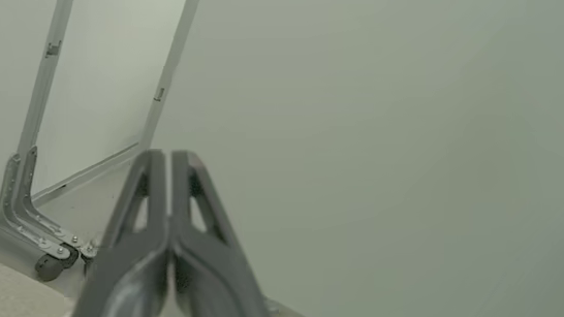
### What depth would a depth sensor at the camera report for pixel (524, 143), in centimeters?
110.1cm

### What's the spatial distance between pixel (292, 242) and pixel (398, 225), in centimeters?
23.4cm

### What's the camera depth reading for pixel (495, 311), in centimeters?
118.4cm

### Is the separation between pixel (248, 53) and the camera under 200cm? Reply YES or NO.
YES

### Checking: how far is pixel (292, 242) from my camera right now, in centimeters?
122.0cm

### What distance is pixel (398, 225) from the camera at, in centimeters?
117.5cm

